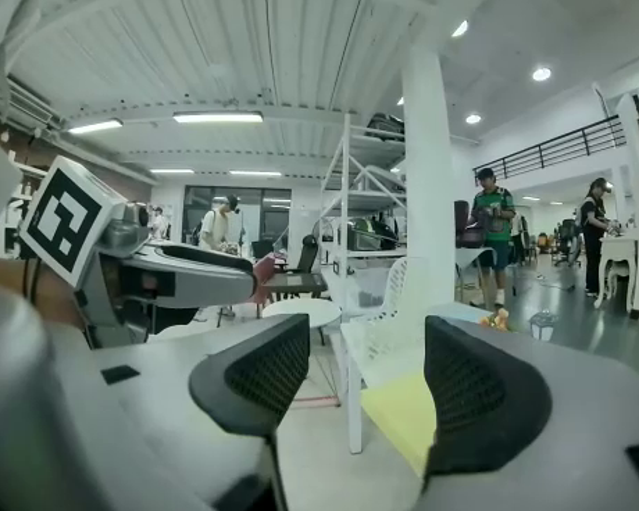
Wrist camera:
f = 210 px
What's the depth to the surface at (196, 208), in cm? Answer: 593.4
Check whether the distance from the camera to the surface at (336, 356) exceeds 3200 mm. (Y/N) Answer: N
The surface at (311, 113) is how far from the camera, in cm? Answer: 255.5
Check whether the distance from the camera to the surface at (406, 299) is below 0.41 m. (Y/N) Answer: N
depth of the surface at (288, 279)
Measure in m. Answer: 2.458
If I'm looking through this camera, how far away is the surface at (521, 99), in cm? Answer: 328.0
